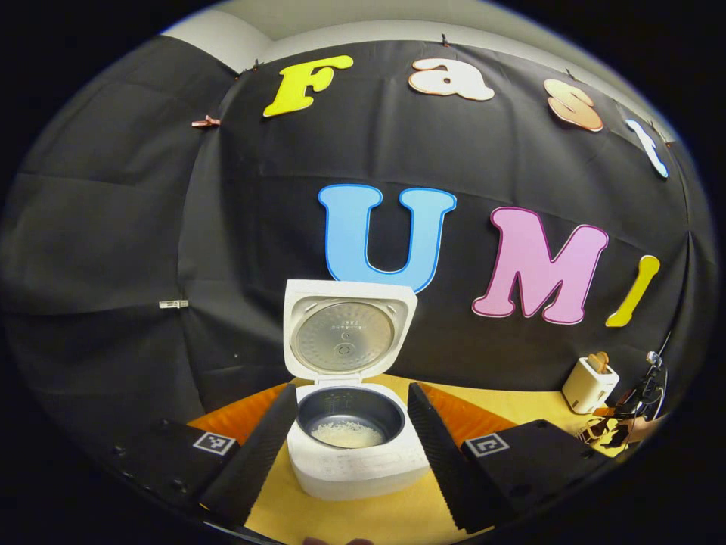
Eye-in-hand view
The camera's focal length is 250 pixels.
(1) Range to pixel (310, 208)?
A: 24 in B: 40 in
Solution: A
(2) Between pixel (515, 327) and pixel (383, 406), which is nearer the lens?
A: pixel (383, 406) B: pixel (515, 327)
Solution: A
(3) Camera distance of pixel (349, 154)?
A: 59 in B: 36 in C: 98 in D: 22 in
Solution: D
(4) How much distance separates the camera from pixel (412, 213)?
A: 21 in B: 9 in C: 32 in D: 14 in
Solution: A
